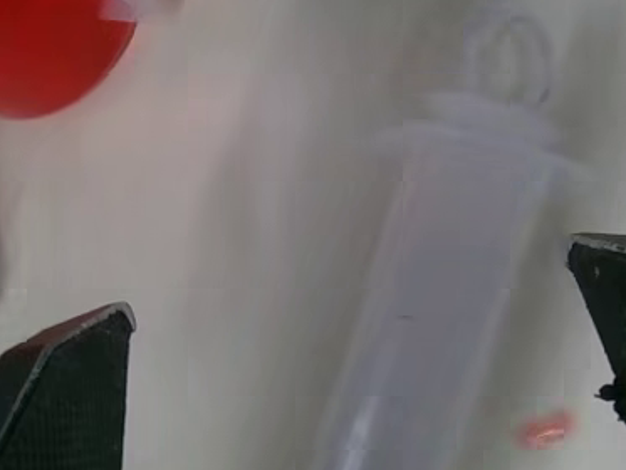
Say the depth of pixel (x=56, y=455). No need to be exact. Tell me briefly.
Answer: Estimated at 3in.
Say the depth of pixel (x=378, y=27). No need to be exact. Tell me briefly.
Answer: Estimated at 7in.
Say the depth of pixel (x=262, y=224). No need to be exact. Tell me briefly.
Answer: Estimated at 7in.
Say the depth of pixel (x=114, y=192). No need to be exact. Tell me briefly.
Answer: Estimated at 8in.
Say the depth of pixel (x=296, y=22). No need to be exact. Tell me briefly.
Answer: Estimated at 8in.
